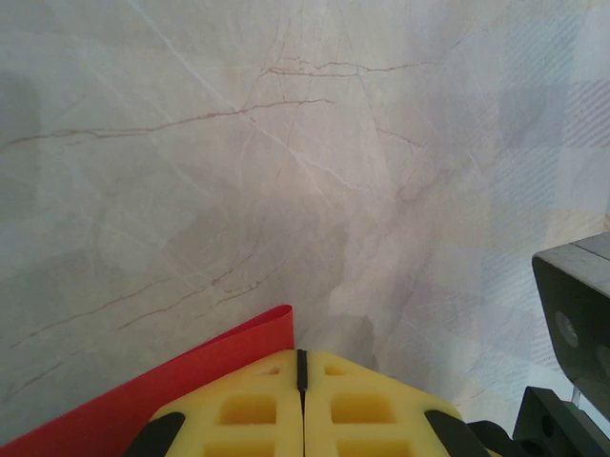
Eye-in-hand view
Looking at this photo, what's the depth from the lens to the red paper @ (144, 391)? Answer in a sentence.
Along the camera's viewing axis, the red paper @ (144, 391) is 6.7 cm out.
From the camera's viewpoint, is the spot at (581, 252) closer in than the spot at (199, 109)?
No
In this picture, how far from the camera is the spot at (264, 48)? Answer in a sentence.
The range from the camera to the spot at (264, 48) is 7.4 cm.
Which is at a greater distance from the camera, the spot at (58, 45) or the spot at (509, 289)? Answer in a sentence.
When the spot at (58, 45) and the spot at (509, 289) are compared by camera distance, the farther is the spot at (509, 289).
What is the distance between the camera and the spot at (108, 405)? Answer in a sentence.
The range from the camera to the spot at (108, 405) is 6.3 cm.
